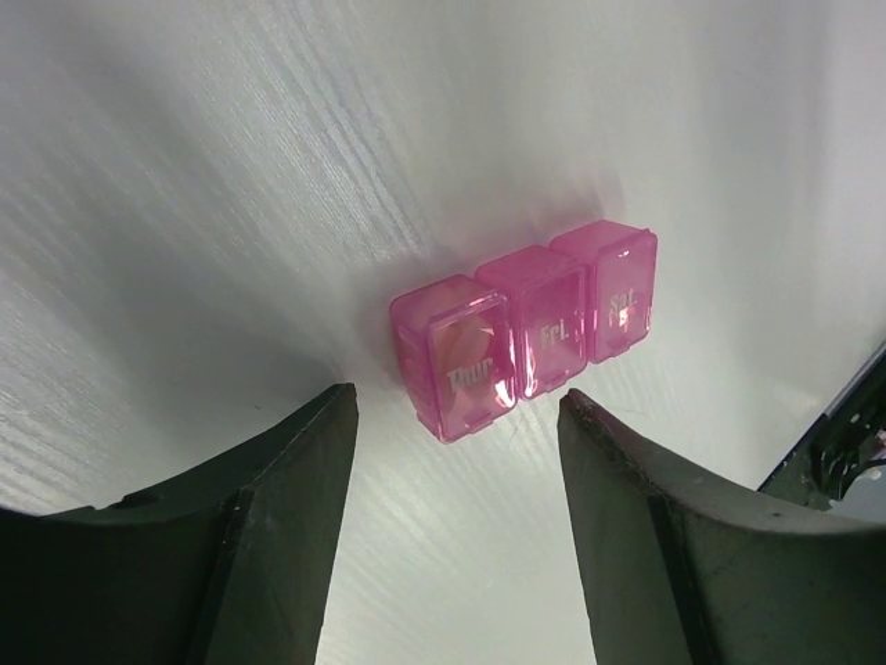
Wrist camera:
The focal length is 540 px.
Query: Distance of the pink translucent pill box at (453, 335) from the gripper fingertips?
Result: 2.2 cm
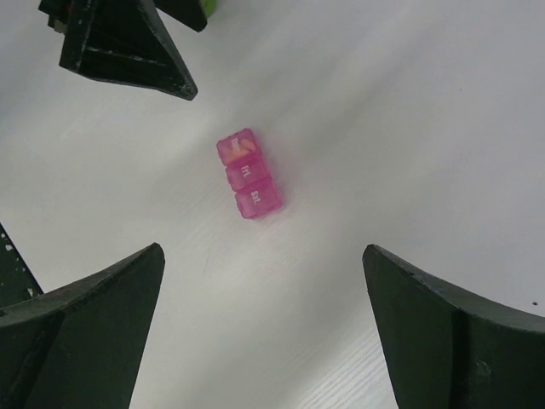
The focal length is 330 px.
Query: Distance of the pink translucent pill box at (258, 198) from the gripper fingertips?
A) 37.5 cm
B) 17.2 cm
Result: B)
